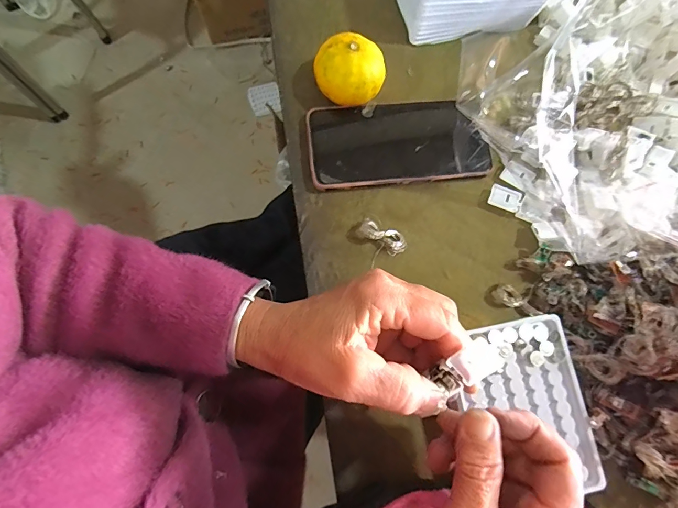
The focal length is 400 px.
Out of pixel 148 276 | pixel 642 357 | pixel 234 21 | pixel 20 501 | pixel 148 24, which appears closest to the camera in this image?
pixel 20 501

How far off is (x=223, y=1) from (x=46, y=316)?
104.9cm

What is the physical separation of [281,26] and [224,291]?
0.278m

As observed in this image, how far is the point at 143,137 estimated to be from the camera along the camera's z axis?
3.585ft

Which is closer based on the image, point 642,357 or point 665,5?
point 642,357

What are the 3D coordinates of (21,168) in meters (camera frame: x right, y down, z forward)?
(-0.828, -0.222, 1.034)

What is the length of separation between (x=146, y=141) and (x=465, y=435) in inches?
44.73

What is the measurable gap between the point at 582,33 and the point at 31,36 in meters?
1.464

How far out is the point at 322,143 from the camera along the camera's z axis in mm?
356

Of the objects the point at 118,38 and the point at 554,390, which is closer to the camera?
the point at 554,390

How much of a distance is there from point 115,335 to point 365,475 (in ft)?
0.699

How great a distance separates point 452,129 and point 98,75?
1.178 m

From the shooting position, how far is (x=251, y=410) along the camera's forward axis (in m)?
0.353

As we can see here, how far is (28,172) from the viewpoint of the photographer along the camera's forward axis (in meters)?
1.032

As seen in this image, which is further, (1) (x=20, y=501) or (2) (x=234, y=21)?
(2) (x=234, y=21)

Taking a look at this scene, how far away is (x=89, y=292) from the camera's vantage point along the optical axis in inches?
9.49

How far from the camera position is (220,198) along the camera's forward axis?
108.9 centimetres

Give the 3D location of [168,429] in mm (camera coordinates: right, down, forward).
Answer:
(-107, 110, 250)

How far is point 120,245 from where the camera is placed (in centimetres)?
26.3

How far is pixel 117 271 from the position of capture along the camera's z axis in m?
0.248

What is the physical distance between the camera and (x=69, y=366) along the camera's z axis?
237mm

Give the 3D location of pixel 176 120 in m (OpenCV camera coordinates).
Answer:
(-0.457, -0.375, 1.115)

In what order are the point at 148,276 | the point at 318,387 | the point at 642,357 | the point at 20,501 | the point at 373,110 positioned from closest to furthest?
1. the point at 20,501
2. the point at 318,387
3. the point at 148,276
4. the point at 642,357
5. the point at 373,110
